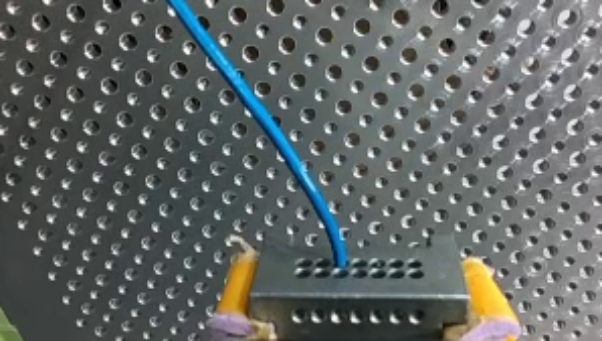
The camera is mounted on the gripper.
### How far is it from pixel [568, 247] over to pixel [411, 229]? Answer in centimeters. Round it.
Just about 10 centimeters.

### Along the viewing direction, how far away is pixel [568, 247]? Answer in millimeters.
Estimated at 358 millimeters.

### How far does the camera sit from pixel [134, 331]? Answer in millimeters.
423 millimeters from the camera.

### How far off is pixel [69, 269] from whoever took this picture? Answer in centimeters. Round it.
The depth is 40 centimeters.

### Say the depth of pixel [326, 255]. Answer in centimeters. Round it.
It's 12 centimeters away.

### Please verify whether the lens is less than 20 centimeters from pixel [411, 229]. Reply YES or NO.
NO.

